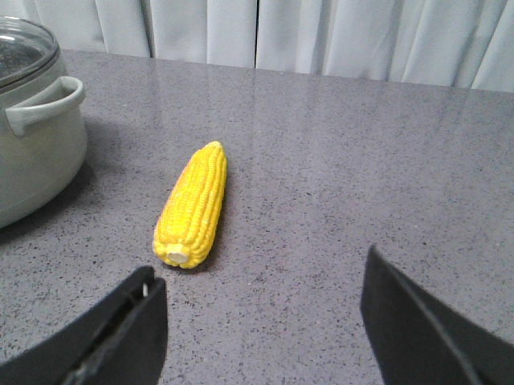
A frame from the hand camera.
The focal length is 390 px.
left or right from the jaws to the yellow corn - Left.
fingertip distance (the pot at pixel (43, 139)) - 31 cm.
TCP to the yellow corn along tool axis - 19 cm.
